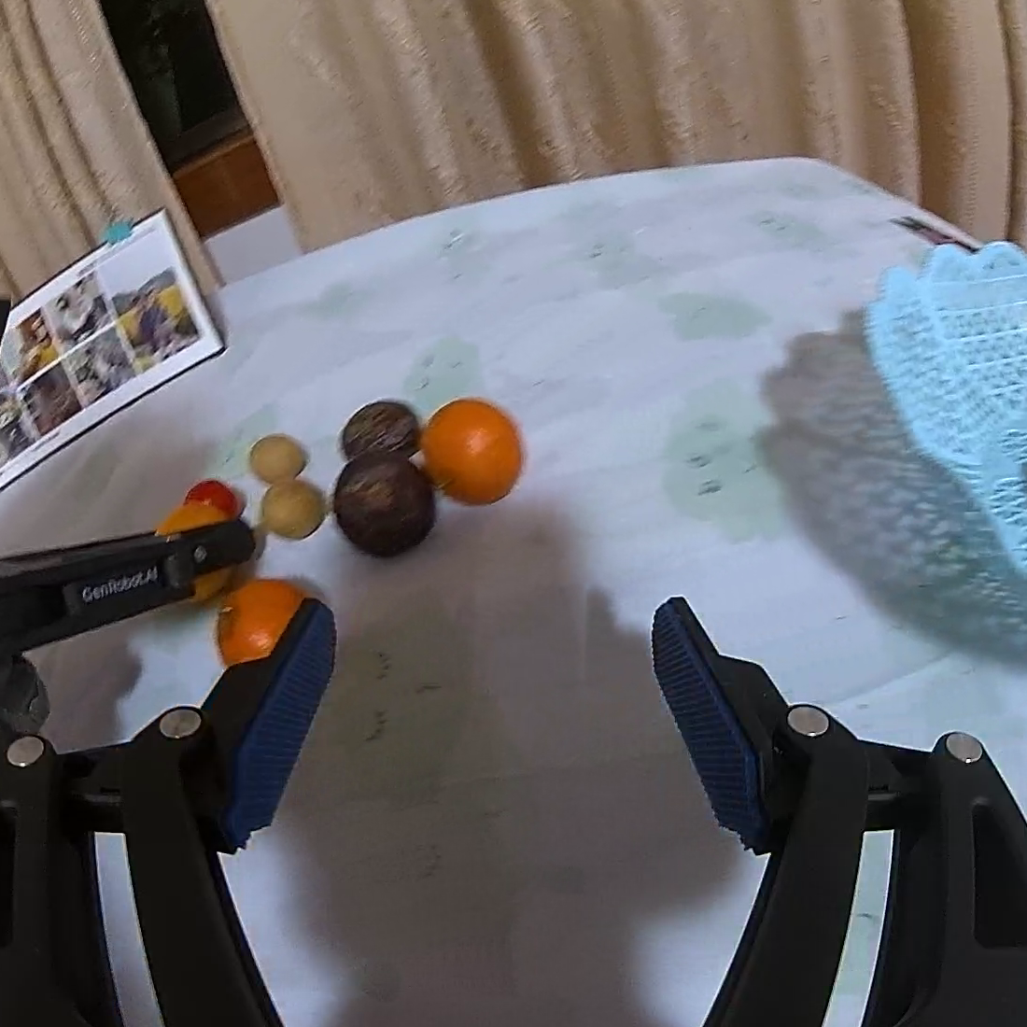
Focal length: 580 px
The range from the camera to the light blue lattice basket at pixel (959, 324) is 17 cm.
The range from the camera to the orange fruit at pixel (471, 443) is 20 cm.
The range from the camera to the red tomato at pixel (217, 488) is 25 cm.
Straight-line distance, the light blue lattice basket at pixel (959, 324) to the red tomato at pixel (217, 488): 34 cm.
